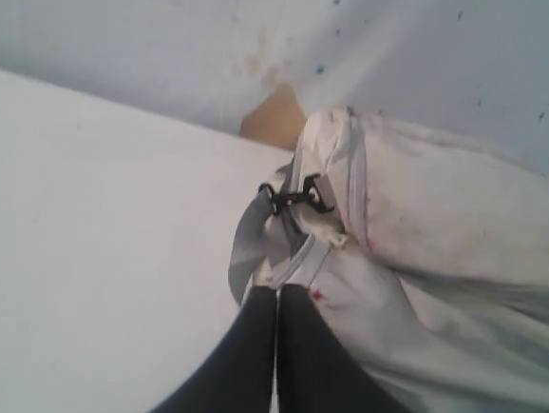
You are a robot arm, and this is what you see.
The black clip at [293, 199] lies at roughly 0.560 m from the camera.
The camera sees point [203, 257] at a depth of 0.551 m.
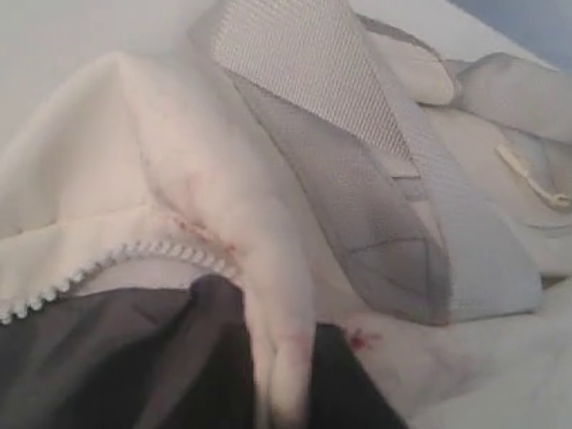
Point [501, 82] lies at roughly 0.365 m from the camera.
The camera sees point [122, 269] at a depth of 0.191 m.
